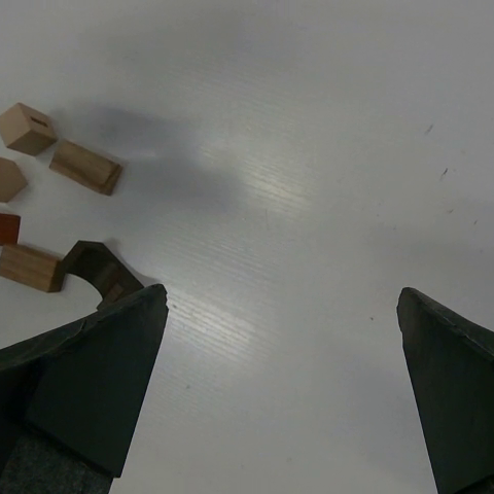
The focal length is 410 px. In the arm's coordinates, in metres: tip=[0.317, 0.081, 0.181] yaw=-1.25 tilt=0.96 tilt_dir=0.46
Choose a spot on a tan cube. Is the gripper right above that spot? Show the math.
Tan cube: at (25, 129)
Spot straight below the gripper: (334, 284)
Offset right in the picture ≈ -0.260 m
Offset up in the picture ≈ 0.130 m
Picture right, in the arm's axes = (cos(yaw), sin(yaw)) = (cos(-1.25), sin(-1.25)) = (0.315, -0.949)
Picture up, in the arm's axes = (-sin(yaw), cos(yaw)) = (0.949, 0.315)
Move = offset right × picture right + offset up × picture up = -0.260 × (0.315, -0.949) + 0.130 × (0.949, 0.315) = (0.041, 0.288) m
Target = tip + move = (0.317, 0.081) + (0.041, 0.288) = (0.358, 0.369) m
Distance to move = √(0.041² + 0.288²) = 0.291 m
Lined up (within 0.02 m)? 0.291 ≥ 0.02, so no
